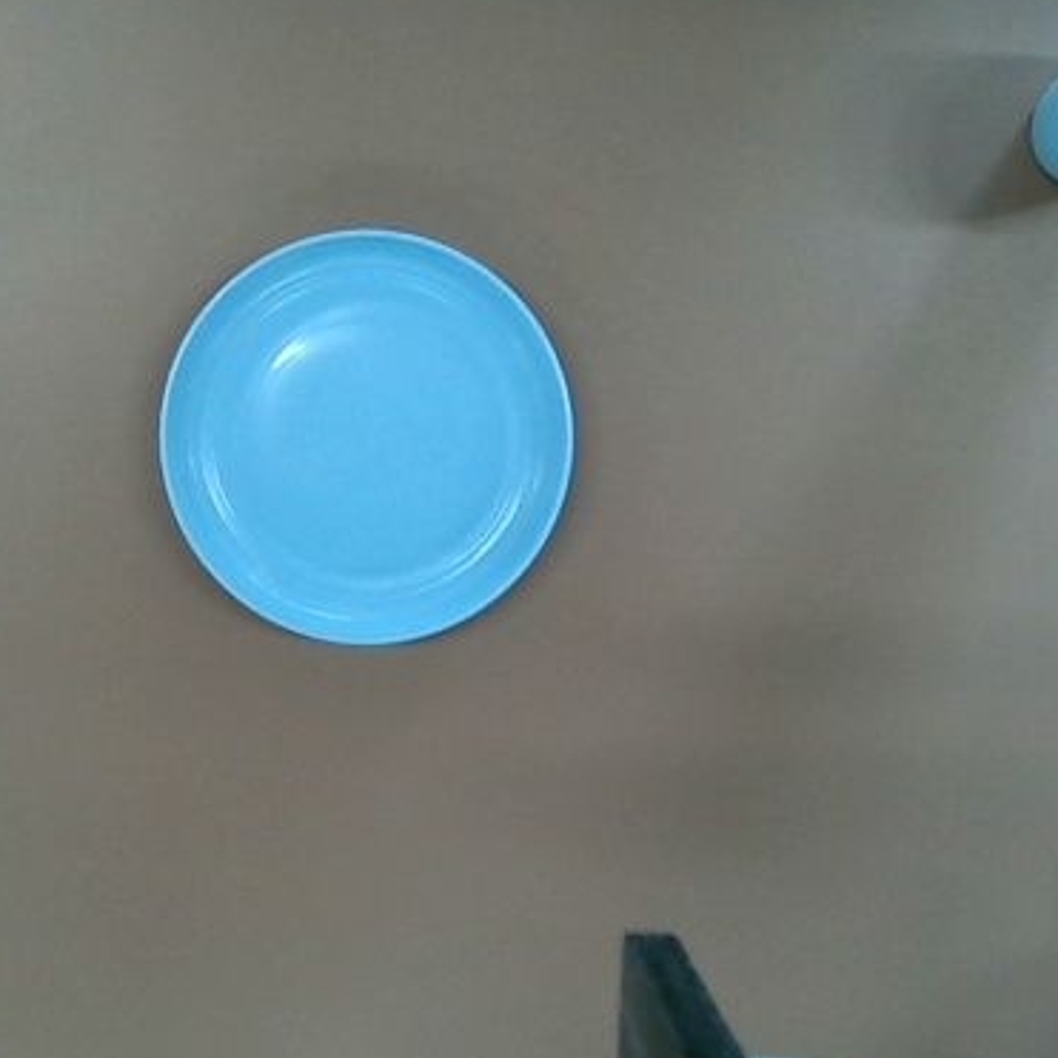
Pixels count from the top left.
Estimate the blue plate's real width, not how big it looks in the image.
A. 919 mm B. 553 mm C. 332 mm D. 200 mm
D.
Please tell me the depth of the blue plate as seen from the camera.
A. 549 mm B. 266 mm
A.
